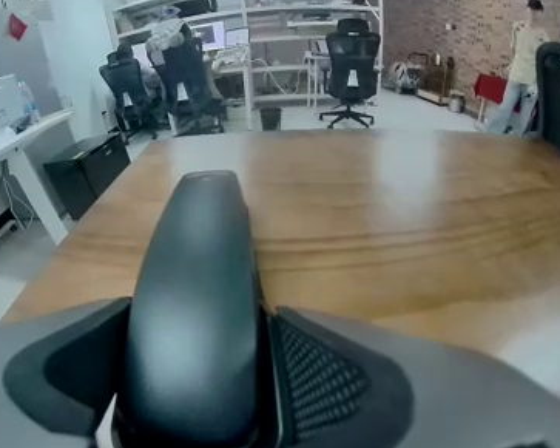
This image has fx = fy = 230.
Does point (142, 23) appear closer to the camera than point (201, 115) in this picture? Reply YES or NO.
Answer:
NO
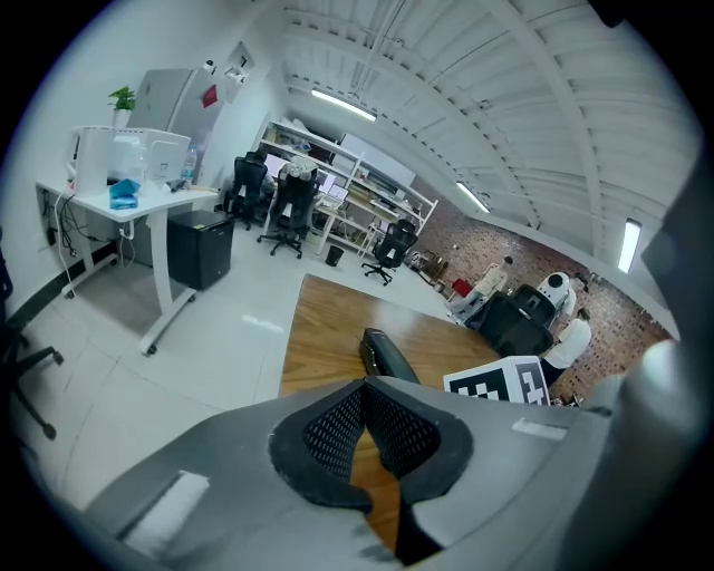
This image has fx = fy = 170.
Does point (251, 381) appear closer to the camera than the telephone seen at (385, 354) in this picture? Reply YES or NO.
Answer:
NO
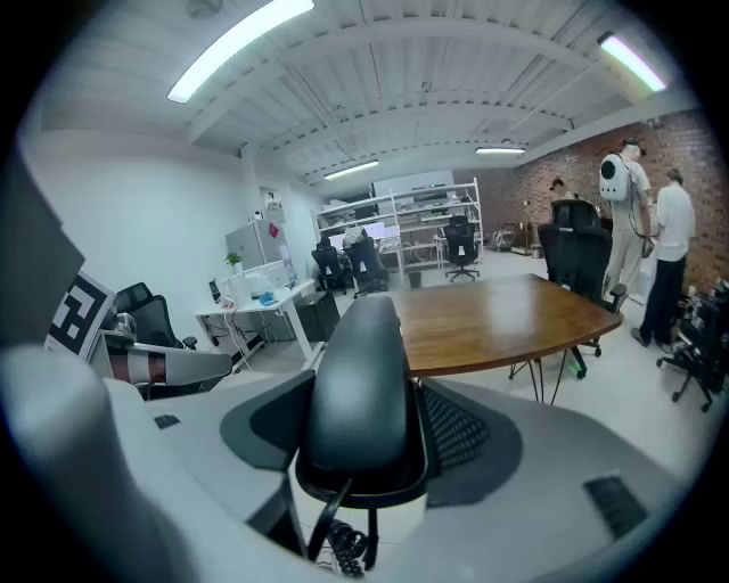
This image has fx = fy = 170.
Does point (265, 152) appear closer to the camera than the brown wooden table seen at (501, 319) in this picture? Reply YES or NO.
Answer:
NO
